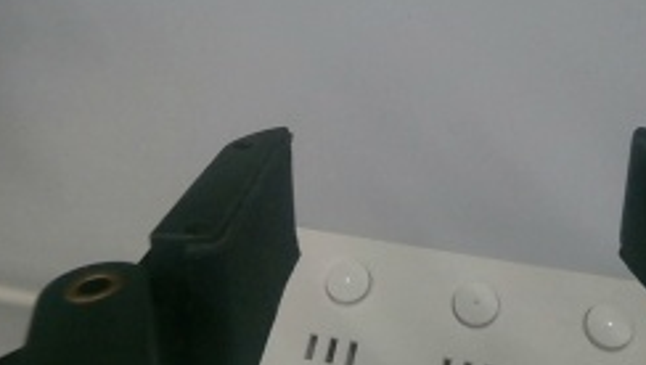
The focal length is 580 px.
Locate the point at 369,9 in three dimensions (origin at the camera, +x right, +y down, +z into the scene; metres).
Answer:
(0.025, -0.094, 0.306)

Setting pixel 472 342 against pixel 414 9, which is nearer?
pixel 472 342

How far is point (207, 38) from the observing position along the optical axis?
307 mm

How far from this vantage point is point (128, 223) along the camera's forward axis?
255 mm

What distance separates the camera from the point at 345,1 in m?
0.311

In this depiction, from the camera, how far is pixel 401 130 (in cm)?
26.4

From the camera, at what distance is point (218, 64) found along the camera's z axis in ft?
0.973

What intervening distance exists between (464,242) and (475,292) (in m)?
0.047

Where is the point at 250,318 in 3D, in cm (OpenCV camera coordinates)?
(-0.9, 1.8, 8.0)

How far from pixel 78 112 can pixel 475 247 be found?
197 millimetres

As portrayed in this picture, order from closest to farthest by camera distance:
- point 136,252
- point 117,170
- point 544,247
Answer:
point 544,247
point 136,252
point 117,170

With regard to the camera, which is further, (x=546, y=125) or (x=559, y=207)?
(x=546, y=125)

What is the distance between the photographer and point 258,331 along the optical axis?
0.084 m

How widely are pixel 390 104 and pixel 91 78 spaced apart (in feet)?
0.494

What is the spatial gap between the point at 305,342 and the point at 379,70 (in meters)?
0.147

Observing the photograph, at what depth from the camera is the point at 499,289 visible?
0.616 ft

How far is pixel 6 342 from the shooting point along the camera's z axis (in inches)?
9.23

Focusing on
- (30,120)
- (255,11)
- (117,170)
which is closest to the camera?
(117,170)

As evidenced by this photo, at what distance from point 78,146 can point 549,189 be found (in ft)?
0.699

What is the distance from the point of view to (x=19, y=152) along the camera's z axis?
0.920 ft

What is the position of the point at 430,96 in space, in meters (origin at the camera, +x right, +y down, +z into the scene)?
(0.052, -0.041, 0.272)

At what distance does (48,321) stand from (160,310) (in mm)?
12

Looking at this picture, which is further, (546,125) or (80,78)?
(80,78)
